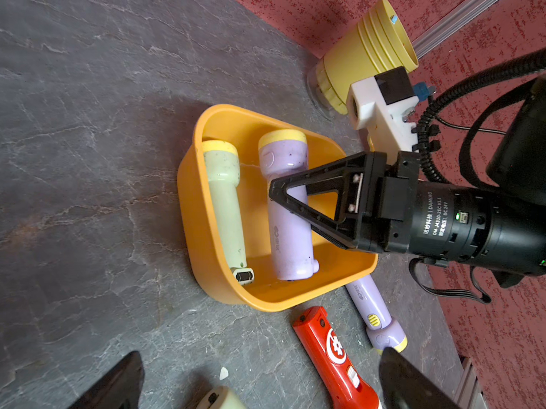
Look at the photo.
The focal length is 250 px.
What's the planar correction from the current tool axis to the red flashlight seen at (356,401), in meters? right 0.095 / down 0.175
Along the tool's up/down axis, how far is the lilac flashlight seen at (282,145) from the gripper's pointing line, in meters? up 0.045
How much more forward travel do the fingers need to be level with the red flashlight seen at (356,401), in meters? Just the number. 0.083
Should the hand be moved left or right to match up with the lilac flashlight seen at (282,145)? right
